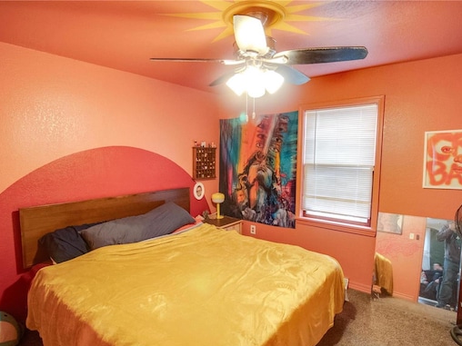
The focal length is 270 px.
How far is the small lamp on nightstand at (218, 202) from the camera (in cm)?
397.1
